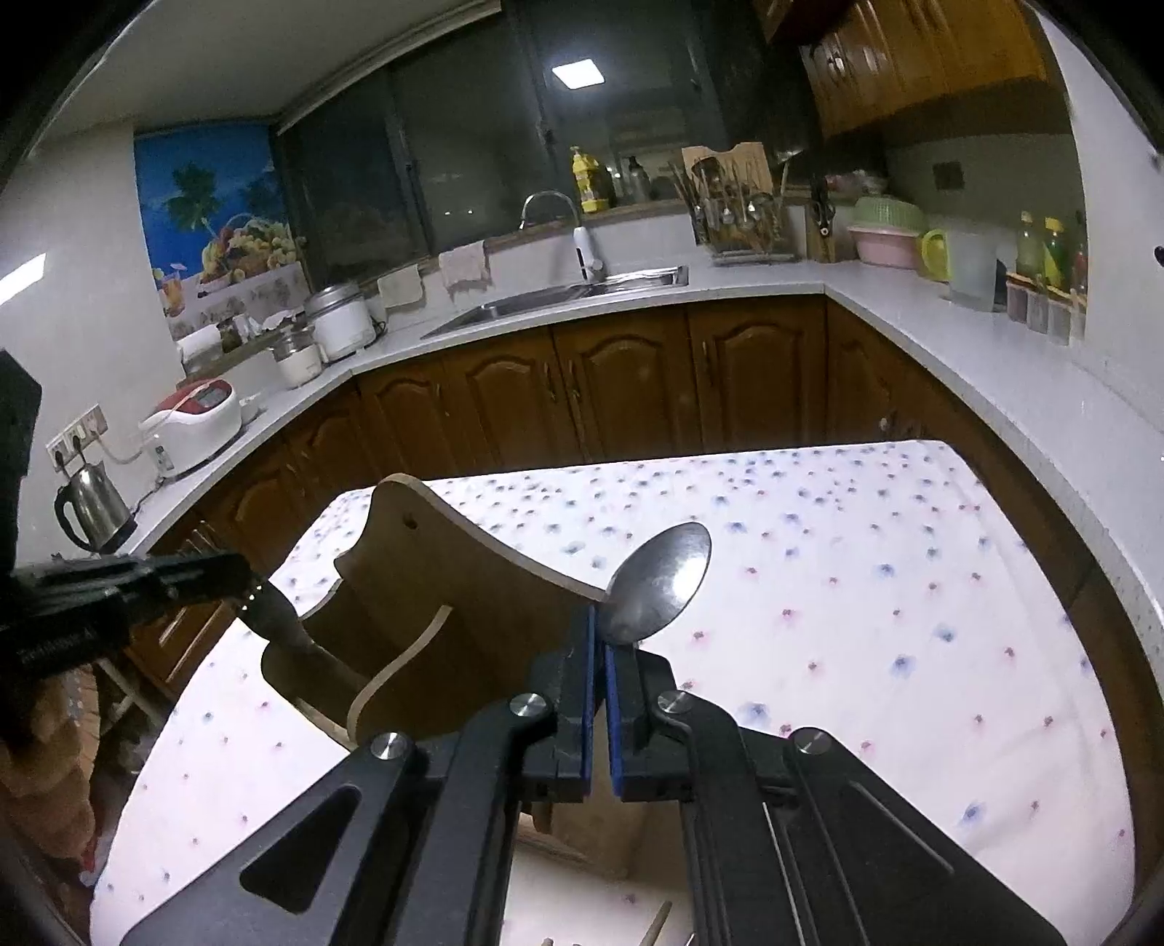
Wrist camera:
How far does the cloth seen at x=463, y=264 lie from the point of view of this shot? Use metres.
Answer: About 1.540 metres
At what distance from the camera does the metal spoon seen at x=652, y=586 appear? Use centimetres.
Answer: About 10.6 centimetres
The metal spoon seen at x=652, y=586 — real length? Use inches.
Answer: About 1.4 inches
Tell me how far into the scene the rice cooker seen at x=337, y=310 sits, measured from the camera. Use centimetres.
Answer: About 140.4 centimetres
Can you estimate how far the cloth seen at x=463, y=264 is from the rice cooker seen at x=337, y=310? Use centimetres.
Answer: About 52.7 centimetres
